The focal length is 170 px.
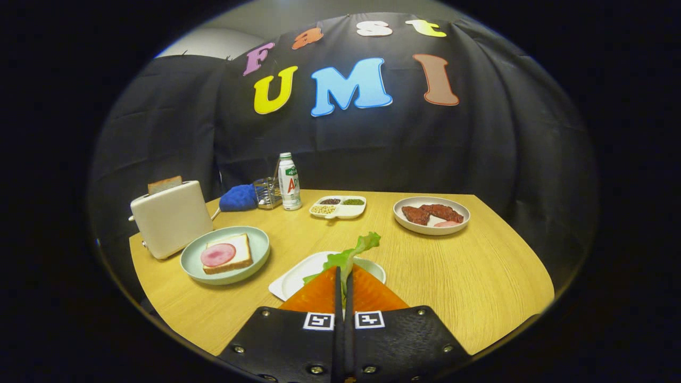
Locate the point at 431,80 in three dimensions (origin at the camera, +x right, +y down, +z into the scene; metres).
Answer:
(0.347, -0.545, 0.476)

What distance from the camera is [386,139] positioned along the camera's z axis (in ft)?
2.15

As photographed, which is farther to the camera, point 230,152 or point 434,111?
point 230,152

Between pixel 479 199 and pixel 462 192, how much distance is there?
83 mm

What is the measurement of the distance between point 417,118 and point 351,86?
352mm

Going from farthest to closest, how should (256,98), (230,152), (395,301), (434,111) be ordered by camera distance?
(230,152), (256,98), (434,111), (395,301)

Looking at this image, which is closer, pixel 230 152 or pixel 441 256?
pixel 441 256

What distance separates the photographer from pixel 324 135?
2.519ft

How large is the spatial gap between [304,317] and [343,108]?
0.83 meters

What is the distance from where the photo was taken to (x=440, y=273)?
22.0 centimetres

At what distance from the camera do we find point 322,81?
686mm

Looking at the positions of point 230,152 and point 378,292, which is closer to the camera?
point 378,292

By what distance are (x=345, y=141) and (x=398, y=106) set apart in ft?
0.98

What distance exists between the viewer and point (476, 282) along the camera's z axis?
17.6 centimetres

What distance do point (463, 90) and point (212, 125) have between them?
4.468 ft

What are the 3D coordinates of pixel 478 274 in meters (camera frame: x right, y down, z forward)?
(0.212, 0.139, 0.190)

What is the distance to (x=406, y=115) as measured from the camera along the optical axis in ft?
1.93

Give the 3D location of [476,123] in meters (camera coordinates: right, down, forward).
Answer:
(0.489, -0.323, 0.452)

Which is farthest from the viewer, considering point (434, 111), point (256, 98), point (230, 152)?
point (230, 152)

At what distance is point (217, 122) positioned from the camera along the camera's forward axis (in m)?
0.80

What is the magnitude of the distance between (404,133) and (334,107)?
0.36m

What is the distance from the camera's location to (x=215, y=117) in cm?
78.0

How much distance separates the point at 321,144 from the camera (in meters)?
0.79
